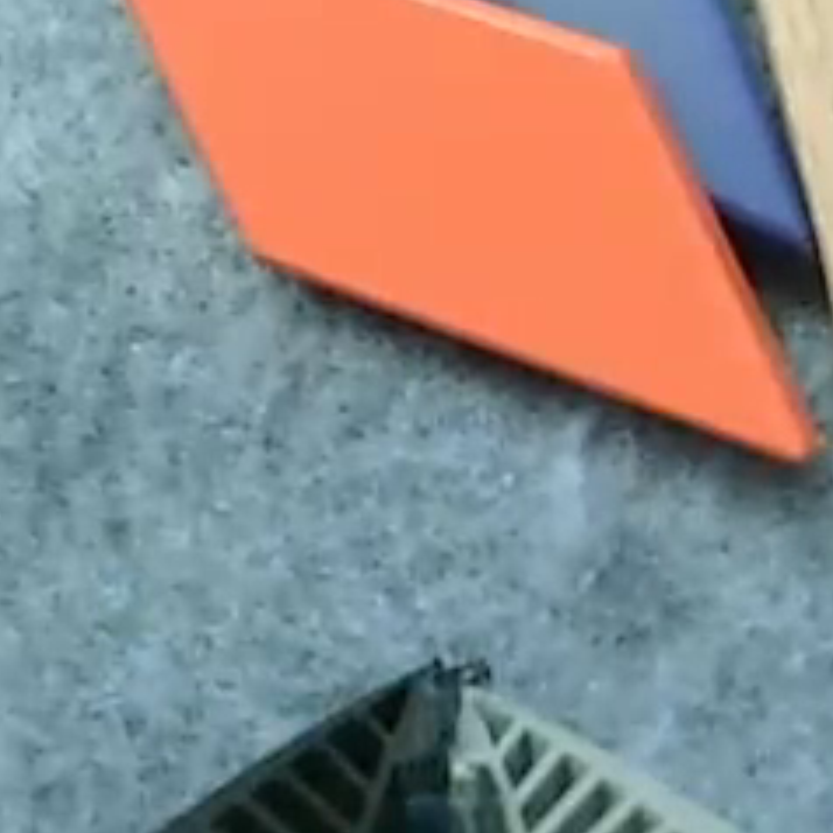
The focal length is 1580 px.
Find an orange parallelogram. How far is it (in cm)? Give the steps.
Position in the image: (463, 162)
Endpoints: (388, 311), (501, 9)
Size in the image = sqrt((501 - 388)^2 + (311 - 9)^2) = 322 px
Physical size ≈ 2.4 cm
Depth = focal length * physical size / size in the image = 1580 * 2.4 / 322 = 11.8 cm
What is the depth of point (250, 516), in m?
0.134
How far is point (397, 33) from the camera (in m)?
0.118
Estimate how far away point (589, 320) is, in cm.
11.8
